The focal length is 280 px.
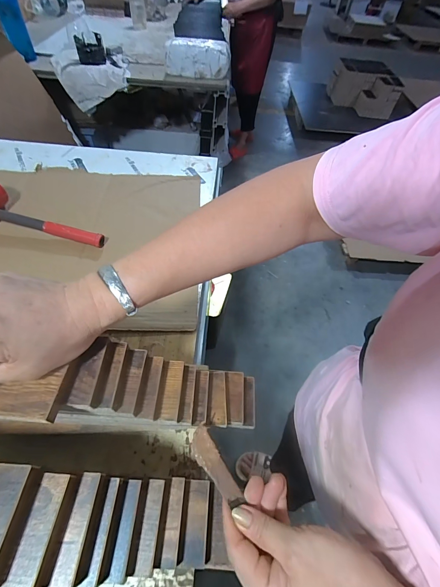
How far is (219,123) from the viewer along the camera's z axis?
3.965ft

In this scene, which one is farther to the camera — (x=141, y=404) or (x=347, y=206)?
(x=141, y=404)

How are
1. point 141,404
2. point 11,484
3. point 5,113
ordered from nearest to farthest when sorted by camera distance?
point 11,484 < point 141,404 < point 5,113

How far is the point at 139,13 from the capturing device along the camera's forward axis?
1.515 m

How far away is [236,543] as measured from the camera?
256mm

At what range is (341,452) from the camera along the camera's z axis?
1.090 ft

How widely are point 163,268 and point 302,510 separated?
110.8cm

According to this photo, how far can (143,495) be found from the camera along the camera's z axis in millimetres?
264

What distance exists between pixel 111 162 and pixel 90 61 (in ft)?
2.234

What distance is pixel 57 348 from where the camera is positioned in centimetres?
22.1

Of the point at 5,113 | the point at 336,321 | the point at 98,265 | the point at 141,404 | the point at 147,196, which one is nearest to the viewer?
the point at 141,404

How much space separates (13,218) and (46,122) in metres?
0.839

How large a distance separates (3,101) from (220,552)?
57.48 inches

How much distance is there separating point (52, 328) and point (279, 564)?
0.250 metres

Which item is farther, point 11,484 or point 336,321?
point 336,321

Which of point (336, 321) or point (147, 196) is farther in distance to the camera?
point (336, 321)

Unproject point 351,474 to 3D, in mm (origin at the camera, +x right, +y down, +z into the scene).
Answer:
(137, 185, 311)

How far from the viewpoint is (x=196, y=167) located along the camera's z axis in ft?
2.441

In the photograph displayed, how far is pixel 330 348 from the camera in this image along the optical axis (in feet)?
4.529

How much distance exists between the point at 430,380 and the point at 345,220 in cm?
13.1

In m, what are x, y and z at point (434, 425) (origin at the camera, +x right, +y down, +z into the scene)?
(0.145, 0.087, 0.198)

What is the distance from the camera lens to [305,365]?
1.352 m

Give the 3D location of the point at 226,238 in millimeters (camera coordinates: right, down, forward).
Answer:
(6, -50, 245)
